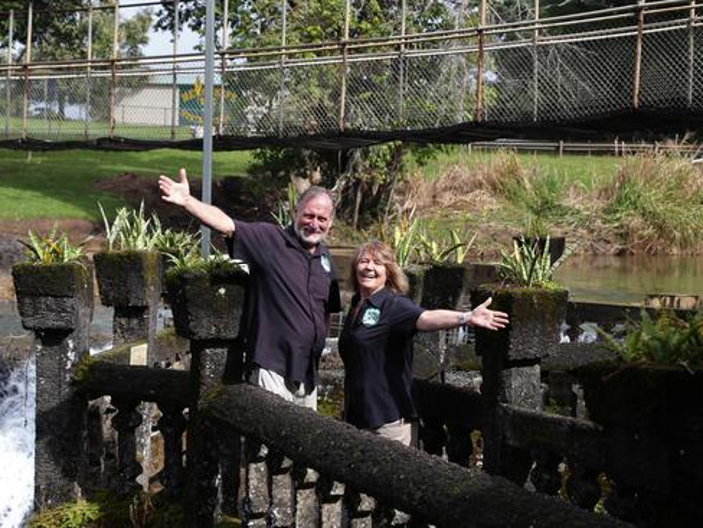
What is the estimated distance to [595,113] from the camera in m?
18.5

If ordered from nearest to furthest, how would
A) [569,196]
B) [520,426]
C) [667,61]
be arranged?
[520,426]
[667,61]
[569,196]

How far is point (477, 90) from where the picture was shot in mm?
20186

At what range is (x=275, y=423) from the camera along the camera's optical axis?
6195mm

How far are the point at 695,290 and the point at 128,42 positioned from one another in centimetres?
4213

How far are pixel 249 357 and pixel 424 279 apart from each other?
265cm

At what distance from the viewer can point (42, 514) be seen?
8.00 meters

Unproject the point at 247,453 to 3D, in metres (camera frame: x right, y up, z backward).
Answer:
(-0.47, -0.84, -6.51)

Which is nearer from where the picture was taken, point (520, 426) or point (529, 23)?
point (520, 426)

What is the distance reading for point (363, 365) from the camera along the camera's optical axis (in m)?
6.74

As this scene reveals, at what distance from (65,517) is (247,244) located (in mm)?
2056

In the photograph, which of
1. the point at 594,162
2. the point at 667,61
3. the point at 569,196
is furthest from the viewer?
the point at 594,162

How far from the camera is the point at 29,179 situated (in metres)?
36.8

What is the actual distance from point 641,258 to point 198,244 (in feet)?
79.3

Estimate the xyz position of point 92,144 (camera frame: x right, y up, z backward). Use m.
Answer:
(-4.53, 2.08, -25.59)

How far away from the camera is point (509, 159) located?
36222mm

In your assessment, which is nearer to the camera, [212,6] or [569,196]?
[212,6]

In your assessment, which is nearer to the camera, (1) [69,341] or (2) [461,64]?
(1) [69,341]

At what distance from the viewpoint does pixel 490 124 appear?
1942 cm

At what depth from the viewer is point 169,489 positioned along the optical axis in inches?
301

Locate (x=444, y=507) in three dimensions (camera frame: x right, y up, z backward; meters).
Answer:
(0.29, -0.76, -4.61)

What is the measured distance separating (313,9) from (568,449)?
2538 centimetres

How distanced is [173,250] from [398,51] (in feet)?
44.2
